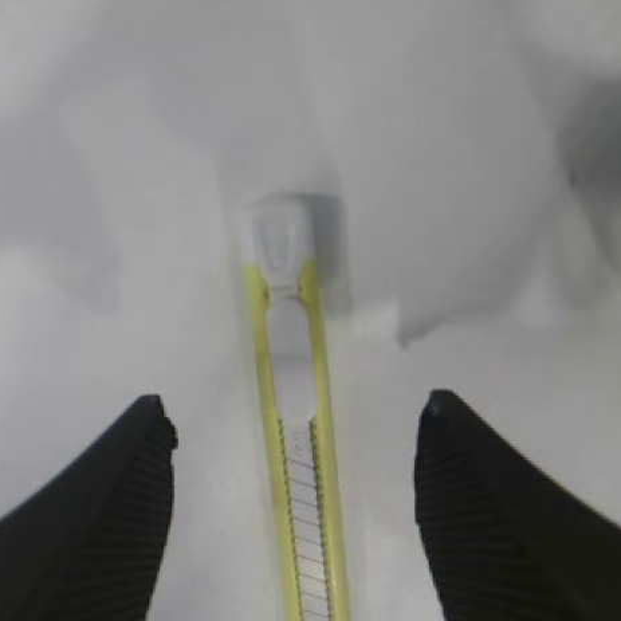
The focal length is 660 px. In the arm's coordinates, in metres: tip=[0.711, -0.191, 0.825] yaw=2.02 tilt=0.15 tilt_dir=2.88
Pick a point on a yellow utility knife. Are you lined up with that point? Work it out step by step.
Yellow utility knife: at (295, 421)
Spot straight below the gripper: (282, 372)
Offset right in the image ~ 0.003 m
Offset up in the image ~ -0.012 m
Image right, in the arm's axes = (cos(yaw), sin(yaw)) = (cos(2.02), sin(2.02)) = (-0.434, 0.901)
Image up, in the arm's axes = (-sin(yaw), cos(yaw)) = (-0.901, -0.434)
Move = offset right * image right + offset up * image up = 0.003 * (-0.434, 0.901) + (-0.012) * (-0.901, -0.434) = (0.010, 0.008) m
New position = tip + move = (0.711, -0.191) + (0.010, 0.008) = (0.721, -0.183) m
Length of the move = sqrt(0.010**2 + 0.008**2) = 0.013 m
Lined up (within 0.02 m)? 0.013 < 0.02, so yes
